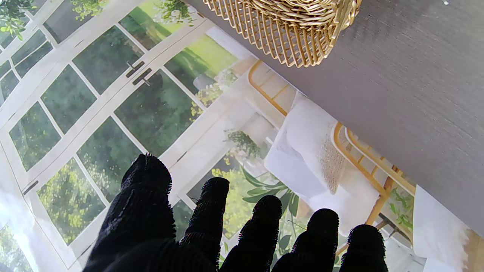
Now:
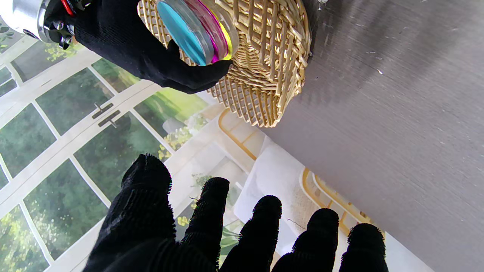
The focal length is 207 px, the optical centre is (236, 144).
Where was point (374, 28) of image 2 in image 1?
out of view
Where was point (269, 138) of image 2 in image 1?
[301, 92]
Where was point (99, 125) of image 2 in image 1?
[133, 84]
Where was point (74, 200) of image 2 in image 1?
[120, 153]
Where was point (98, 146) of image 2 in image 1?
[135, 104]
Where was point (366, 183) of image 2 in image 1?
[405, 133]
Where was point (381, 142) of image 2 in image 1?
[431, 86]
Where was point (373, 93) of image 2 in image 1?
[432, 28]
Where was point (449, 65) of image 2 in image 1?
out of view
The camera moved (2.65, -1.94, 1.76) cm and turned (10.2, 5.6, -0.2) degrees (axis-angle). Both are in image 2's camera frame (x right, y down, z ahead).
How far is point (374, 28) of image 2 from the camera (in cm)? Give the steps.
Match in image 1: out of view, so can't triangulate
Depth by eye ≈ 15.2 cm
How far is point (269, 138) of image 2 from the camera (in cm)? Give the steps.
Match in image 1: (301, 92)
Lens distortion: small
With the camera's turn undone = (301, 92) rotated by (-10.2, -5.6, 0.2) degrees = (278, 131)
Disparity in x = 278 − 269 = 9 px, too small to triangulate
Depth by eye ≈ 56.9 cm
